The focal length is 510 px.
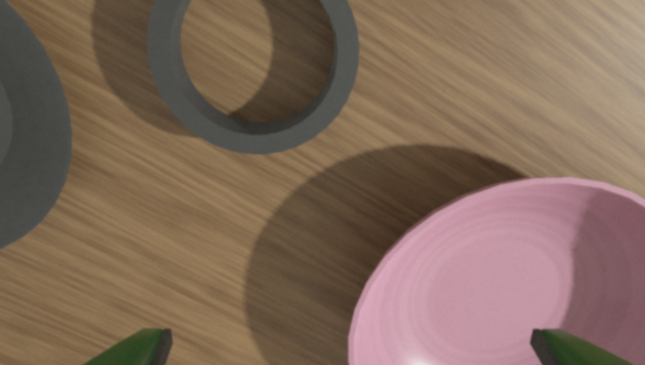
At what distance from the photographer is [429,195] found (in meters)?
0.29

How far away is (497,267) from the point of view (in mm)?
305

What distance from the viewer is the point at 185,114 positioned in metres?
0.24

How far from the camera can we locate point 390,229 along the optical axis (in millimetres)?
297

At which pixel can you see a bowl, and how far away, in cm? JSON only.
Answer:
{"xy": [515, 283], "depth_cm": 31.0}

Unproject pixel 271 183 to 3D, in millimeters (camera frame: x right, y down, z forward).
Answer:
(-28, 1, 282)

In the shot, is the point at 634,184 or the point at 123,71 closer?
the point at 123,71

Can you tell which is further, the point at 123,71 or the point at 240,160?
the point at 240,160

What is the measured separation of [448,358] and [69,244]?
0.24m

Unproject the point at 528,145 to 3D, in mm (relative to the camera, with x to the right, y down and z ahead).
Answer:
(113, -20, 282)

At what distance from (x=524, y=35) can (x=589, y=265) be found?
0.468 feet

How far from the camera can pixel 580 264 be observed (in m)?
0.31

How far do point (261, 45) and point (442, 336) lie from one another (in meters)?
0.21

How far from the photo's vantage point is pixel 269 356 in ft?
1.07

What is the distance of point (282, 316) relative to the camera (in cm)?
31.5

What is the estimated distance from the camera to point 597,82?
0.27 meters

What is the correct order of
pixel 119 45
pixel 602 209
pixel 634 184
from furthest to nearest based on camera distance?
pixel 634 184 → pixel 602 209 → pixel 119 45

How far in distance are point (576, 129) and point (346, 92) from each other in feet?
0.43
